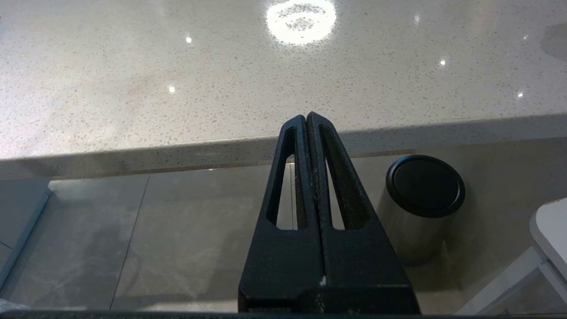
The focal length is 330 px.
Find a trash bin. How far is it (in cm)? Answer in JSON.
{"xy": [421, 202], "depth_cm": 85.4}
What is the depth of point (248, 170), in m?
1.338
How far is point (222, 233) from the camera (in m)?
1.168
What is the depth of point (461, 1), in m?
0.477
